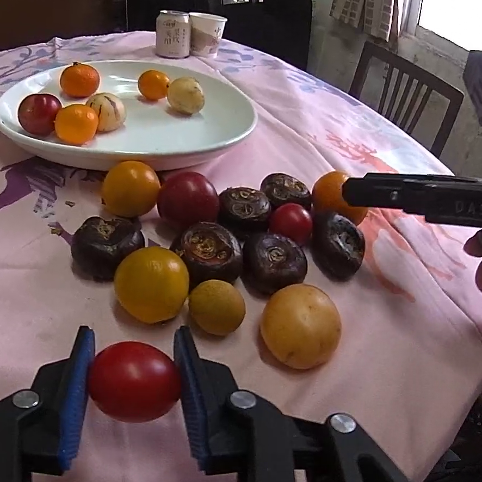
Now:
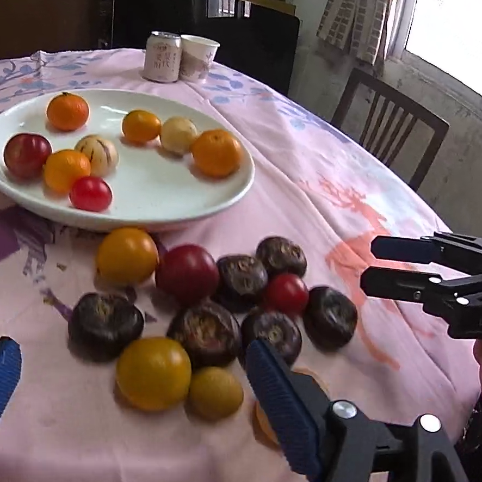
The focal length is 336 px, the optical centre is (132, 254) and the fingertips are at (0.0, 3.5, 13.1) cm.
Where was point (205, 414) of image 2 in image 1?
[207, 328]
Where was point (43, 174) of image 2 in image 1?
[54, 128]
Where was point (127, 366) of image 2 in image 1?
[122, 272]
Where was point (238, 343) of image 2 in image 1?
[238, 260]
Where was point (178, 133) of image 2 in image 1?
[184, 92]
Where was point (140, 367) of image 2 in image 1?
[134, 270]
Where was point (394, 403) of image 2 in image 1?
[412, 334]
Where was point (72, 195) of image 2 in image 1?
[80, 141]
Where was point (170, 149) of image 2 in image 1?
[177, 108]
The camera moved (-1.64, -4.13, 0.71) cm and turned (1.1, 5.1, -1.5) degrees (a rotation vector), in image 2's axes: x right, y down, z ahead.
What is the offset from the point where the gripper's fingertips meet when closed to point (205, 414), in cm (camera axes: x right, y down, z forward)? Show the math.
Match in image 1: (207, 328)
Lens distortion: too large to triangulate
Estimated depth ≈ 15.1 cm
Right of the camera ≈ 3.6 cm
Down from the camera ≈ 8.0 cm
Offset = (right, down, depth) − fingertips = (3.6, 8.0, 15.1) − (0.0, 3.5, 13.1) = (3.6, 4.5, 2.0) cm
Is that point where the fingertips would close? no
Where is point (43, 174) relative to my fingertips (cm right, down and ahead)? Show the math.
Match in image 1: (54, 128)
Lens distortion: too large to triangulate
Estimated depth ≈ 25.4 cm
Right of the camera ≈ -7.1 cm
Down from the camera ≈ -6.3 cm
Offset = (right, down, depth) − fingertips = (-7.1, -6.3, 25.4) − (0.0, 3.5, 13.1) = (-7.1, -9.8, 12.3) cm
Is that point where the fingertips would close? no
